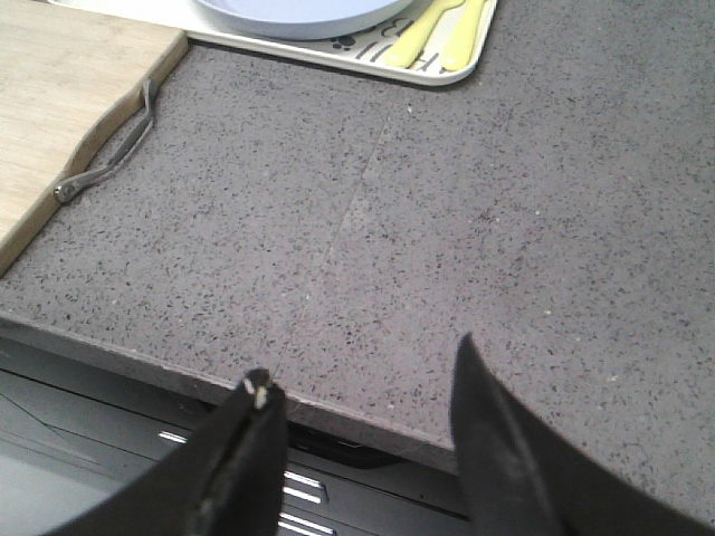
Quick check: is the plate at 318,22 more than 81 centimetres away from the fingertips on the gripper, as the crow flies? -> nope
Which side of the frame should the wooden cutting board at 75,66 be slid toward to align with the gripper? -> right
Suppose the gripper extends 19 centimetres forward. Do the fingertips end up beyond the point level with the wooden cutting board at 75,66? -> nope
